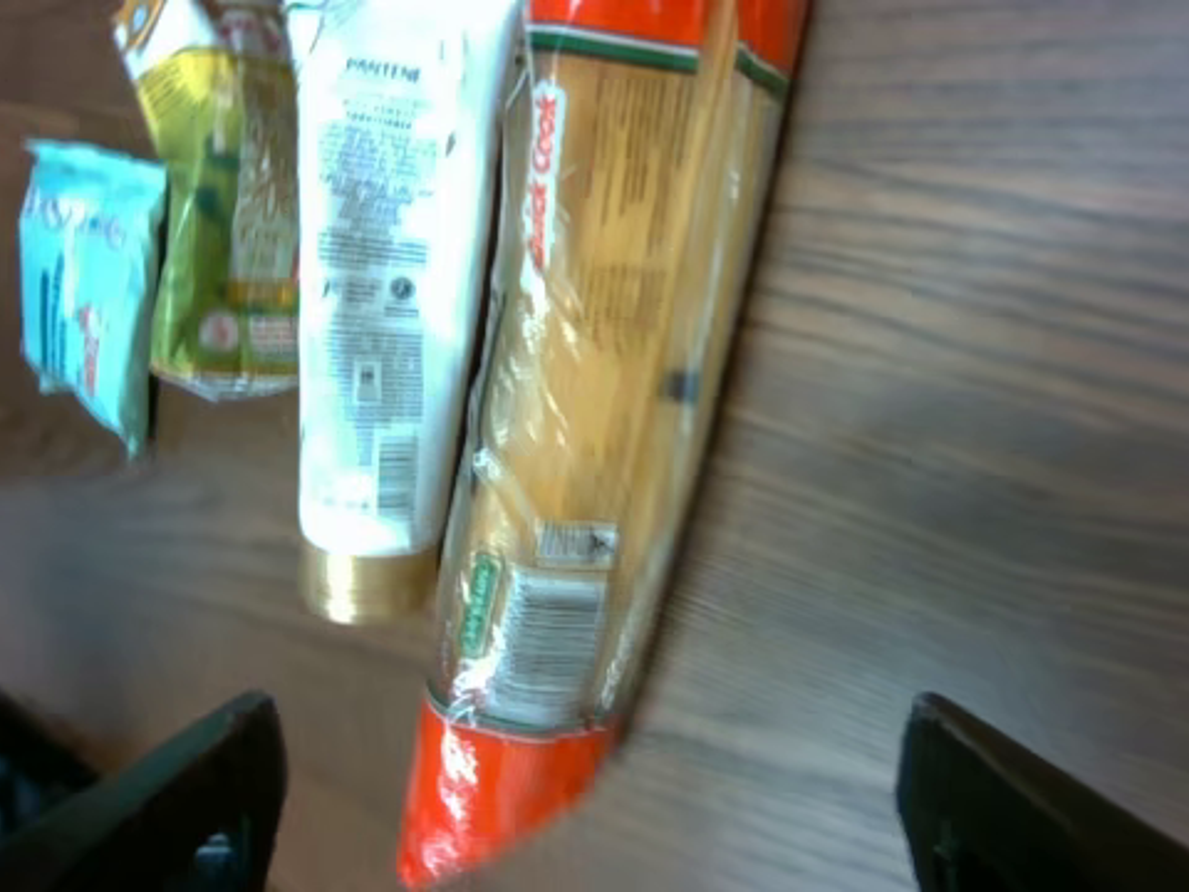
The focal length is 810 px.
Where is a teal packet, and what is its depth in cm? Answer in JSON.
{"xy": [95, 189], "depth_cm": 34.2}
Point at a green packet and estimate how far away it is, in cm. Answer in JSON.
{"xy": [206, 58], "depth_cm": 25.0}
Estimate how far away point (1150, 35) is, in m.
0.173
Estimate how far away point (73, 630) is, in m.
0.457
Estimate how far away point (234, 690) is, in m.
0.386
